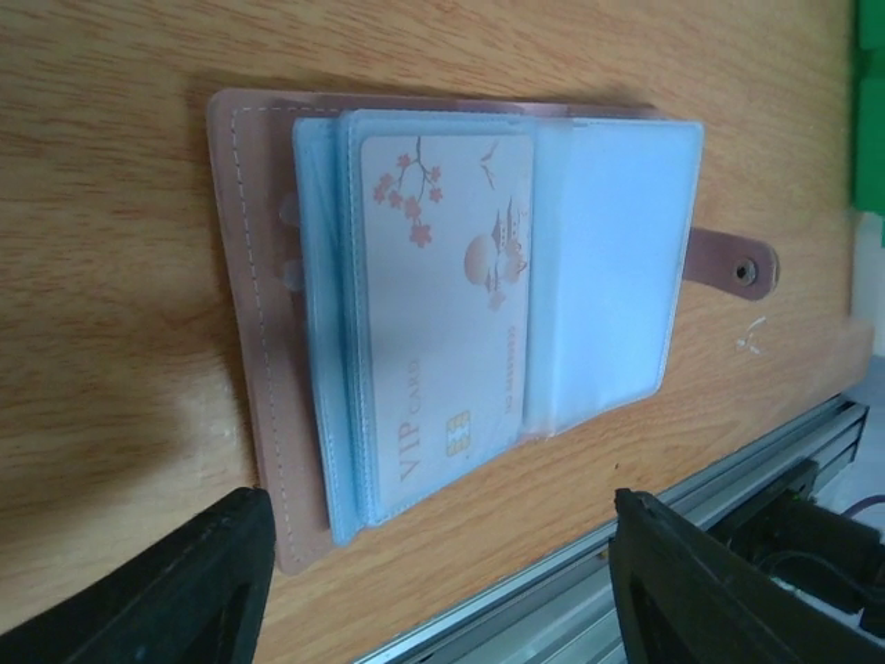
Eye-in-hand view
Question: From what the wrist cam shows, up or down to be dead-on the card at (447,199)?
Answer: Up.

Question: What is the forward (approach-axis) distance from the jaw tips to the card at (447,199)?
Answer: 5.1 centimetres.

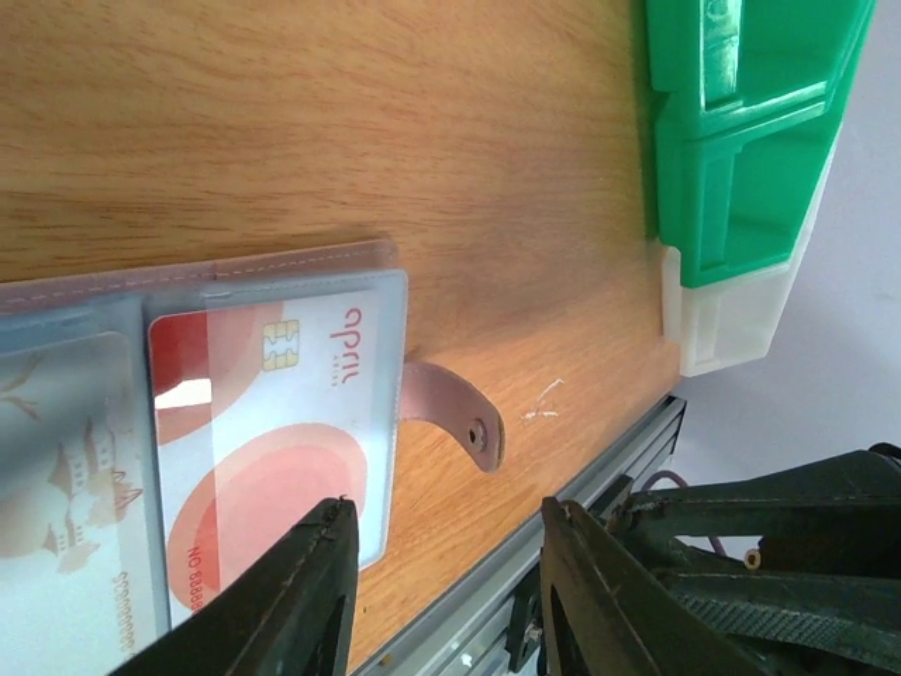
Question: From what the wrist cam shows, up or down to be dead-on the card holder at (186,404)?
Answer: Up.

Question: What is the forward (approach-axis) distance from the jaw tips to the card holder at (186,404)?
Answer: 2.0 centimetres.

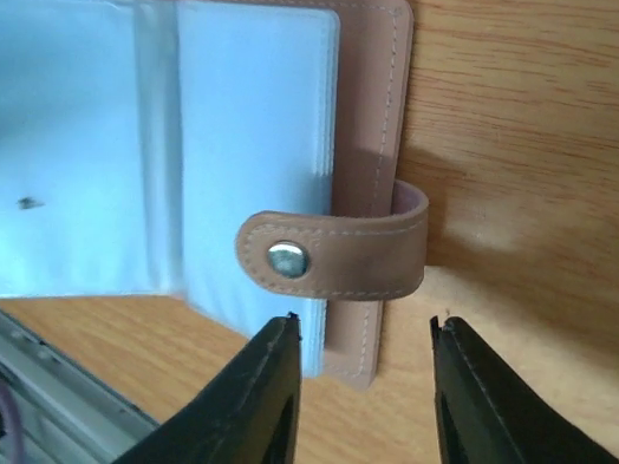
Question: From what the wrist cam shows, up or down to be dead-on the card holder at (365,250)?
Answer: Up.

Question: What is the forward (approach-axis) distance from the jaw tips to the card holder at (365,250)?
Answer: 0.6 centimetres.

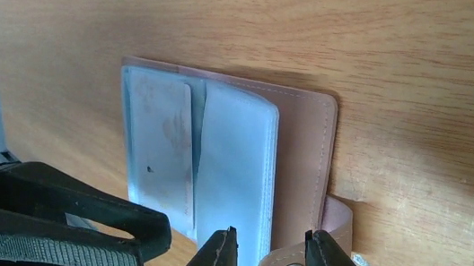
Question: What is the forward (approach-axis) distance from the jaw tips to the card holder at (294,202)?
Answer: 5.3 centimetres.

